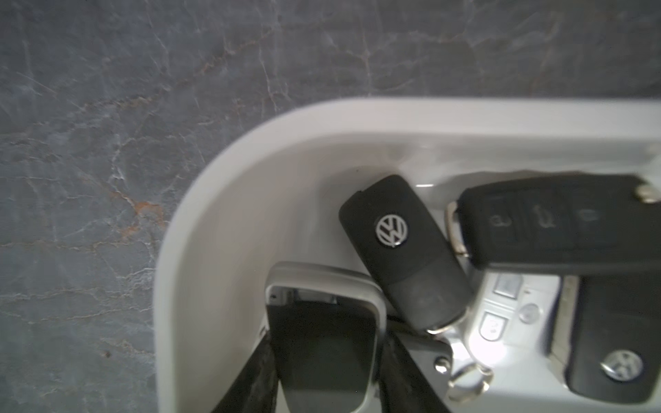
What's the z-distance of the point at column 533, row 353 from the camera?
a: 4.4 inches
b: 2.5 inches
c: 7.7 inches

a

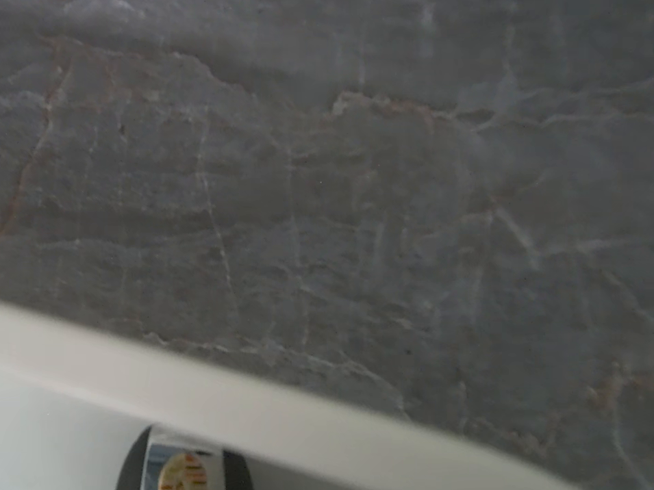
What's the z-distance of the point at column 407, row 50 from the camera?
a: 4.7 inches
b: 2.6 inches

a

